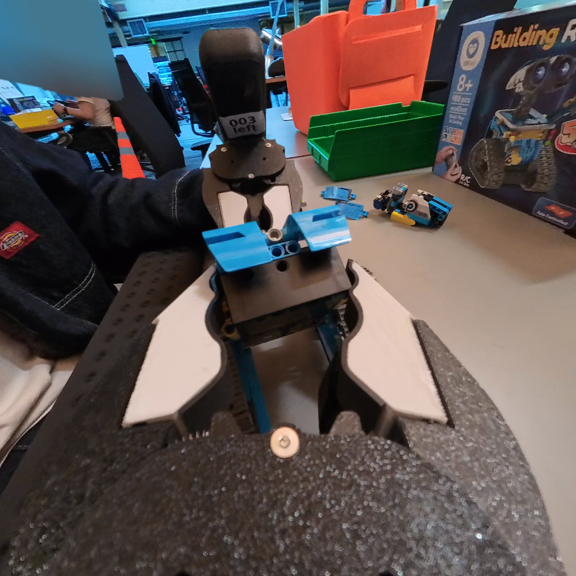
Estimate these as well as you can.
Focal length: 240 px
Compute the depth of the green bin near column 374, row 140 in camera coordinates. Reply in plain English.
It's roughly 491 mm from the lens.
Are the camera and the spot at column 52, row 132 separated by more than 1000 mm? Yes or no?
Yes
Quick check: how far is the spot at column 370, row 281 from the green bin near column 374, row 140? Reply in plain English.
I get 500 mm.
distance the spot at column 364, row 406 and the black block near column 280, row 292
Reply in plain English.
About 56 mm apart.
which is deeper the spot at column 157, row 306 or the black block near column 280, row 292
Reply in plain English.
The farther one is the spot at column 157, row 306.
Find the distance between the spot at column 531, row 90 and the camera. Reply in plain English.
Depth: 317 mm.
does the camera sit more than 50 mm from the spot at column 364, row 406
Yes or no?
Yes
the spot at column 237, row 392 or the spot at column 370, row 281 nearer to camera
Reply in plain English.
It's the spot at column 370, row 281.
